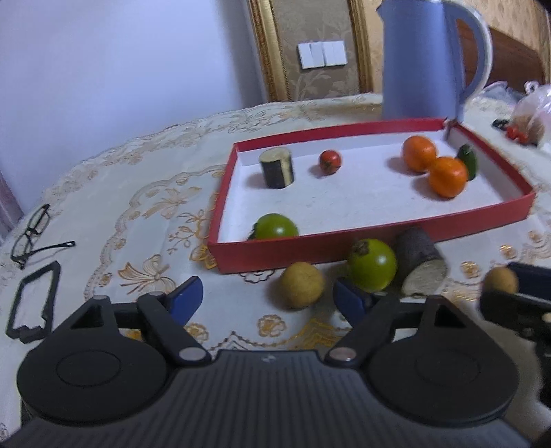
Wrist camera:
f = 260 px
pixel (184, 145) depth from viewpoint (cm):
45.6
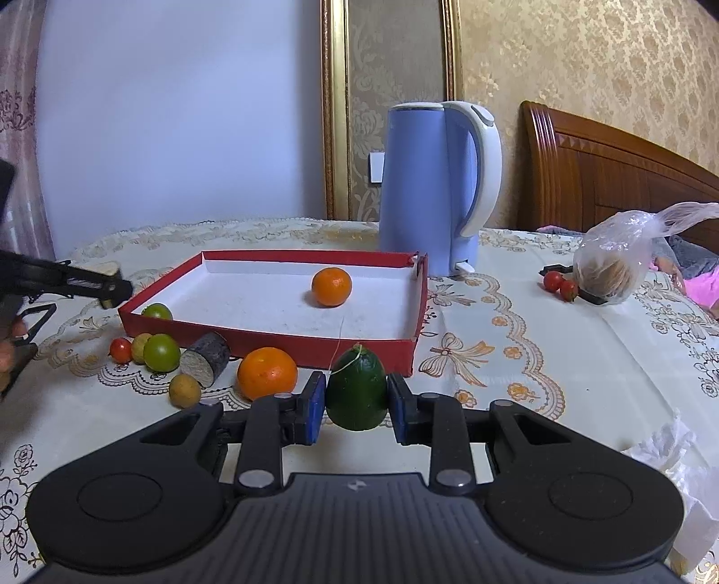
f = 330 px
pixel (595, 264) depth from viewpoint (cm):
33.1
